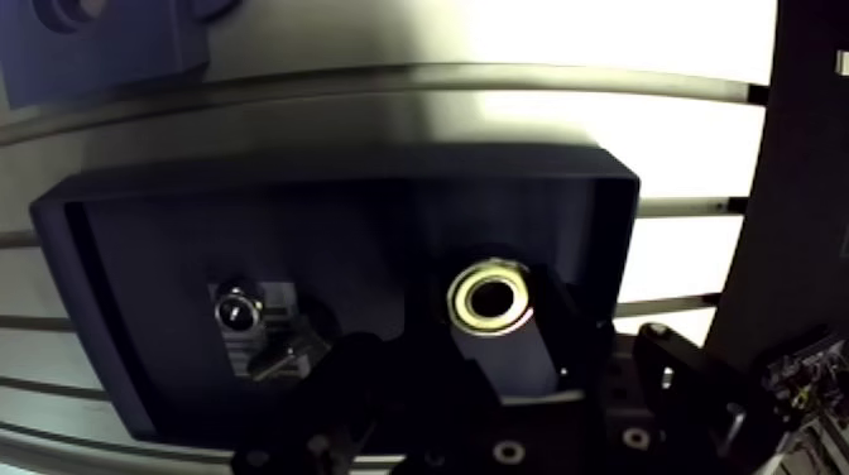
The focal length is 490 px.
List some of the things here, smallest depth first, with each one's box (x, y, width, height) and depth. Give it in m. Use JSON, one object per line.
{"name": "blue plastic block", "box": [0, 0, 208, 107], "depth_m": 0.116}
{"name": "dark blue tray", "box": [32, 144, 607, 304], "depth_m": 0.176}

